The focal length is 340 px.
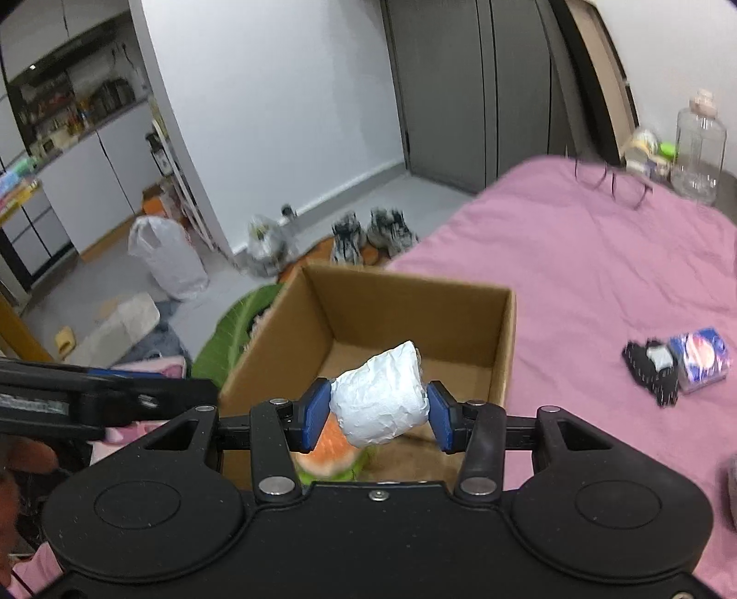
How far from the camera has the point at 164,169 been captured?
113.4 centimetres

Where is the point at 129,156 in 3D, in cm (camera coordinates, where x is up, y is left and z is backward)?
(91.5, 154.3, -157.2)

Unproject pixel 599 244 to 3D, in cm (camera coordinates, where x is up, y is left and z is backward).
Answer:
(7.2, -26.5, -34.8)

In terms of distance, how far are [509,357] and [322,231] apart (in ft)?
4.109

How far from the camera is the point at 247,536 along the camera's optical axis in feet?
0.139

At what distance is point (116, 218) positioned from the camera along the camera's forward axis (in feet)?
5.578

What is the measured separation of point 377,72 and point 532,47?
2.235ft

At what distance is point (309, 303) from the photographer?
0.877 ft

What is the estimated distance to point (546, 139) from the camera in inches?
38.67

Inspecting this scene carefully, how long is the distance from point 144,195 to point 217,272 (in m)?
0.673

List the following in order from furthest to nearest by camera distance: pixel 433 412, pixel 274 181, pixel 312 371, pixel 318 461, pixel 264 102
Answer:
pixel 274 181, pixel 264 102, pixel 312 371, pixel 318 461, pixel 433 412

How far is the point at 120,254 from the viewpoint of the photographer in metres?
1.608

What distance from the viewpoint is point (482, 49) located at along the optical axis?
3.023ft

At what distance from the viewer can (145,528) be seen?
3.7 centimetres

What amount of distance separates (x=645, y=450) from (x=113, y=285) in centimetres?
199.2

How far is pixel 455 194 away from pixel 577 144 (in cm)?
88.3

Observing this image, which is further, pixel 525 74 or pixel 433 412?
pixel 525 74

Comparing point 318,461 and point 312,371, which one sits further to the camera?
point 312,371

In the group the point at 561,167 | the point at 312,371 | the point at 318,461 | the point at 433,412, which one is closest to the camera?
the point at 433,412

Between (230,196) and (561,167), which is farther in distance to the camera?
(230,196)

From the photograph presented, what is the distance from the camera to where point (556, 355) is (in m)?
0.270

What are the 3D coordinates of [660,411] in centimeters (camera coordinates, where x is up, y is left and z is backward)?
(-8.9, -23.5, -20.4)
